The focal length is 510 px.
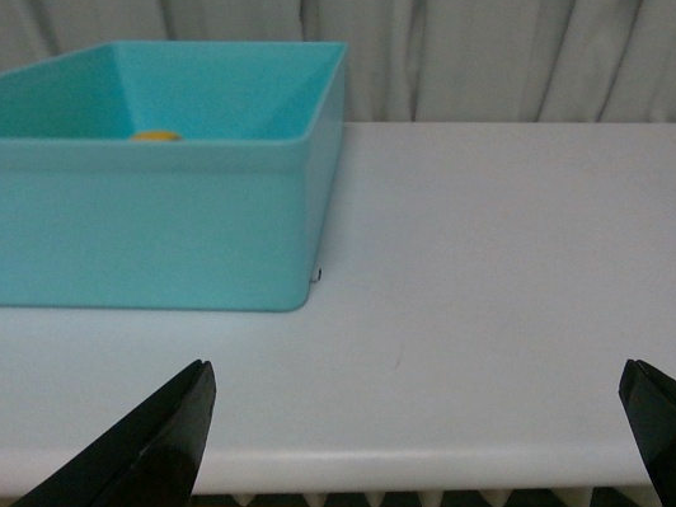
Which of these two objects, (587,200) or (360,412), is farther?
(587,200)

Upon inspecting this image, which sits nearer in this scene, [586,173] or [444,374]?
[444,374]

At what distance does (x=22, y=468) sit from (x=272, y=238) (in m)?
0.163

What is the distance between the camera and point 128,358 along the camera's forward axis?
0.296 meters

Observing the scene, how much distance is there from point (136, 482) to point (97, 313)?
0.937 ft

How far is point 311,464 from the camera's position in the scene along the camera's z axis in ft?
0.785

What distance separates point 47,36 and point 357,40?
350 mm

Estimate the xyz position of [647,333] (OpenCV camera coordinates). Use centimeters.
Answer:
(19.4, 5.0, 30.6)

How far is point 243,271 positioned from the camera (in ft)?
1.003

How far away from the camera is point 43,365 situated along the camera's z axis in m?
0.295

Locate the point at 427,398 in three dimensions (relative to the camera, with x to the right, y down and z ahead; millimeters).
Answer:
(47, 76, 264)

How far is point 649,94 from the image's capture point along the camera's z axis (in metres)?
0.570

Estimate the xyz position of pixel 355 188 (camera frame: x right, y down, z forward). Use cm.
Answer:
(1.7, -6.3, 49.8)

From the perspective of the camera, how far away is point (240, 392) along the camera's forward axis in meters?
0.271

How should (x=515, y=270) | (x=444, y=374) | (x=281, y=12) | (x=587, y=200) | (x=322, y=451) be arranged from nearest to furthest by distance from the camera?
(x=322, y=451) → (x=444, y=374) → (x=515, y=270) → (x=587, y=200) → (x=281, y=12)

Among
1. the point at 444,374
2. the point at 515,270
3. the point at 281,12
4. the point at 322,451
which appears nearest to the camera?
the point at 322,451

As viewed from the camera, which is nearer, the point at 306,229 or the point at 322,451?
the point at 322,451

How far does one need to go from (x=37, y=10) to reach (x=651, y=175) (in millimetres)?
693

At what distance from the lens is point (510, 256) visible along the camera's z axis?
39.0cm

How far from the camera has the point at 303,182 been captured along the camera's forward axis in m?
0.277

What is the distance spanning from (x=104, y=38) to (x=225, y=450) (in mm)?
515

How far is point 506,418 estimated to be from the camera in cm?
25.1

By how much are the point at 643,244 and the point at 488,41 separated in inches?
10.96
